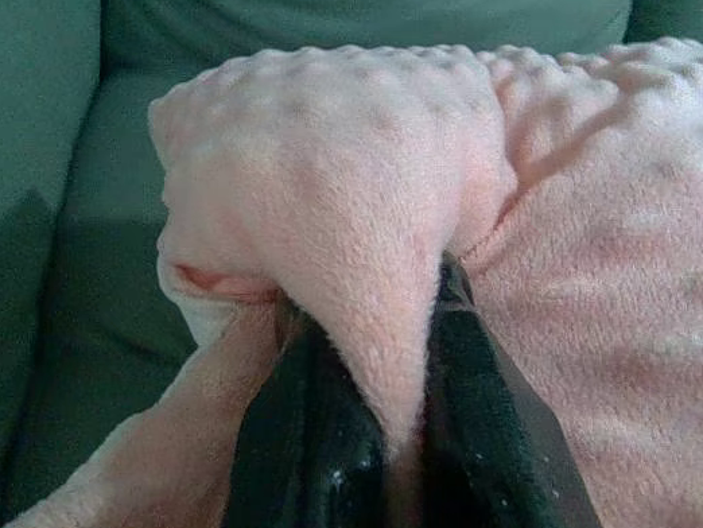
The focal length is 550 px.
sensor-to-point at x=366, y=97 distance: 0.092 metres
sensor-to-point at x=237, y=217 distance: 0.080 metres
deeper of the point at x=94, y=294 and the point at x=327, y=257: The point at x=94, y=294
the point at x=609, y=408 depth: 0.082 metres
